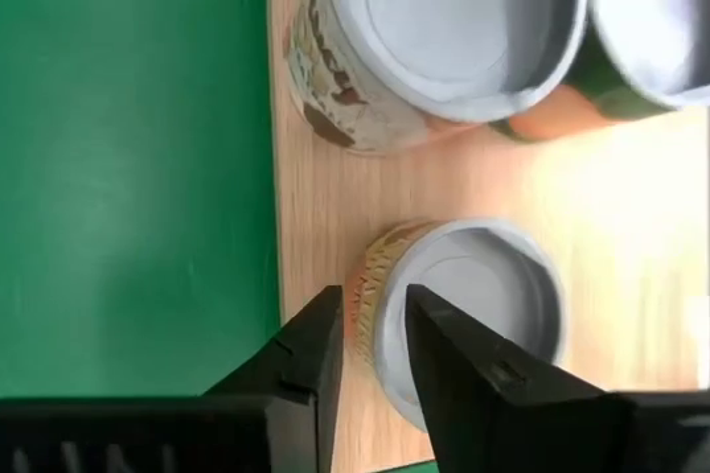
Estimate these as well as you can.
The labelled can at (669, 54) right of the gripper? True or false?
True
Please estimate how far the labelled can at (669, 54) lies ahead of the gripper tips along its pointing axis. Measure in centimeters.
3.5 cm
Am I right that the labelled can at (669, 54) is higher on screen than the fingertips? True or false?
True
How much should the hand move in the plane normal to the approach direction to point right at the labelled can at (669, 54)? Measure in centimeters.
Right by 8.1 cm and up by 6.2 cm
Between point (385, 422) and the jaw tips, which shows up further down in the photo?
Point (385, 422)
